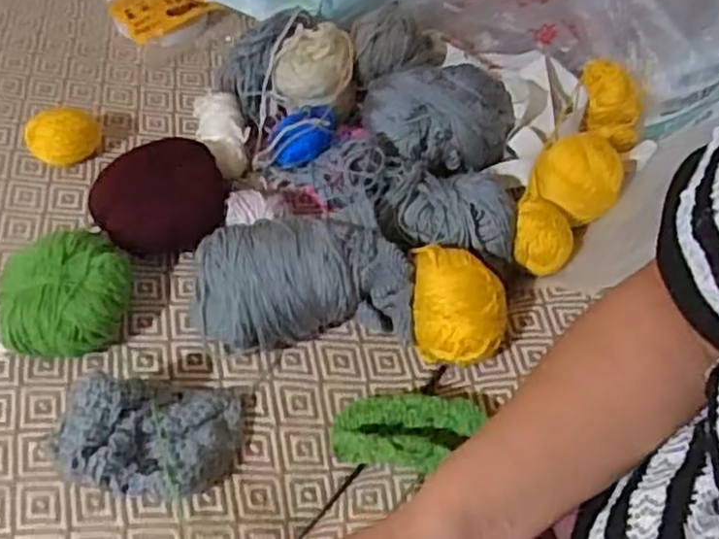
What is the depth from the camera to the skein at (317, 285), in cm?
55.5
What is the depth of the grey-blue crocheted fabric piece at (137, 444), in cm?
47.8
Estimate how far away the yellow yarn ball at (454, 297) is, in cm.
56.0
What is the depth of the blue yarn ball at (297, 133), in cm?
65.3
